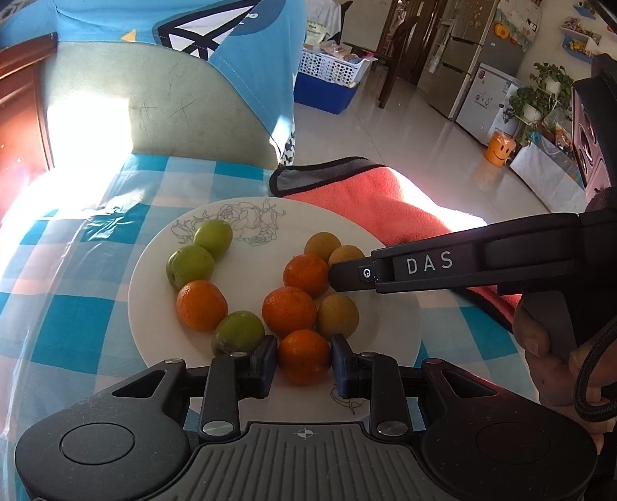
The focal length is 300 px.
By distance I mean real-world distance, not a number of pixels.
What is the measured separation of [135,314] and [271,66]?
0.863 feet

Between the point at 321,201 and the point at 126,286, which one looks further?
the point at 321,201

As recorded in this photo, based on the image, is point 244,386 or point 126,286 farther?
point 126,286

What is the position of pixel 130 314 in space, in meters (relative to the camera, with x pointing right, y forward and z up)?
(-0.109, 0.154, -0.037)

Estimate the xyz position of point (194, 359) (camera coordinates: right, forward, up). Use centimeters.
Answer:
(-6.5, 15.1, -6.0)

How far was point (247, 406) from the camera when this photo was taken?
13.6cm

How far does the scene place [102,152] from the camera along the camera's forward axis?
0.291 meters

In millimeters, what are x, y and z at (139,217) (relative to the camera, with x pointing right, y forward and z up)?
(-154, 239, 32)

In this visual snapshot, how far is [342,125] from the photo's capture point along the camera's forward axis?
1524 mm

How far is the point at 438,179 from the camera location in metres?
1.385

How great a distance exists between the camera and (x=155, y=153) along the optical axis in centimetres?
31.1

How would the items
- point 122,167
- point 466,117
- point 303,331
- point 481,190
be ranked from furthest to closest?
point 466,117 → point 481,190 → point 122,167 → point 303,331

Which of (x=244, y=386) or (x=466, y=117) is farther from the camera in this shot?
(x=466, y=117)

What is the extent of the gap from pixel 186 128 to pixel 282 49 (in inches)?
5.42

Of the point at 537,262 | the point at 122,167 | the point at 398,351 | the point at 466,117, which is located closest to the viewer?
the point at 537,262

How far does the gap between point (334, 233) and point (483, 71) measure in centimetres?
298.4

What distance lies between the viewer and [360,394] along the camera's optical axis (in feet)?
0.311

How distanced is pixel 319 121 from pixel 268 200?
4.523 feet

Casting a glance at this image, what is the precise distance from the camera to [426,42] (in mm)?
3360

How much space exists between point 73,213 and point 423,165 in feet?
5.044

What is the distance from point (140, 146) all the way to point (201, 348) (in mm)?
271

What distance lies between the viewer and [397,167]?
1304mm

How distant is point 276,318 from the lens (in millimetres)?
167
